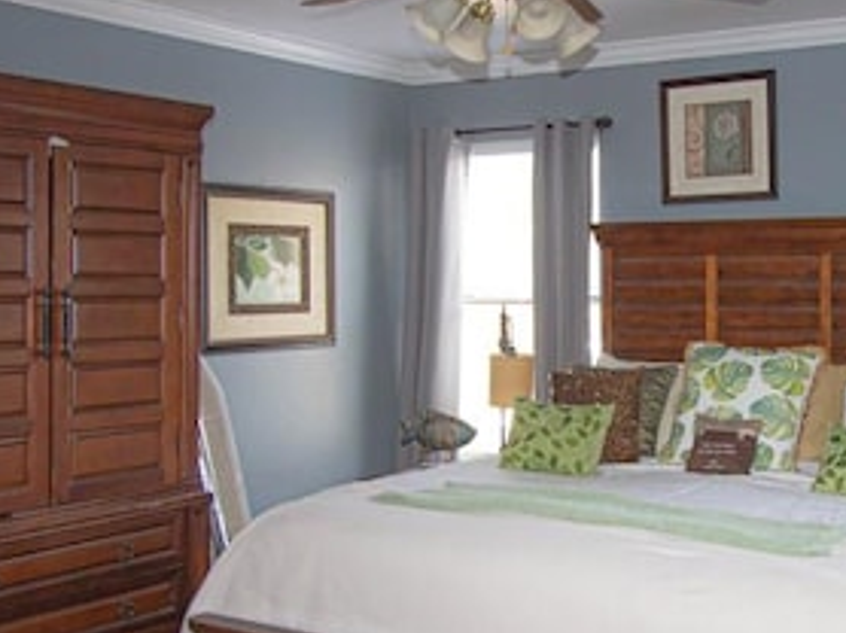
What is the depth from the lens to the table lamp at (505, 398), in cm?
563.7
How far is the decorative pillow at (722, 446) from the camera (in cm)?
464.8
